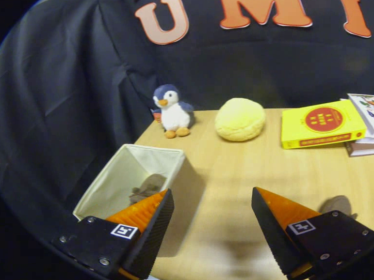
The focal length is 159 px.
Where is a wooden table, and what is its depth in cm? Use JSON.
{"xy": [235, 173], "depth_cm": 42.0}
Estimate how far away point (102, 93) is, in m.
0.79
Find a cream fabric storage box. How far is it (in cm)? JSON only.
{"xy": [124, 179], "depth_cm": 37.0}
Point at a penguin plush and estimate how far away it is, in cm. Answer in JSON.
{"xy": [173, 112], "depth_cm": 58.5}
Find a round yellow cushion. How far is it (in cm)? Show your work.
Pixel: (240, 119)
Edges: (214, 119), (265, 119)
Size in the image = 265 - 214 = 51 px
True size: about 16.0 cm
Depth = focal length * true size / size in the image = 159 * 16.0 / 51 = 49.9 cm
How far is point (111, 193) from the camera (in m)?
0.32
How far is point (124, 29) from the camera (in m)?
0.64
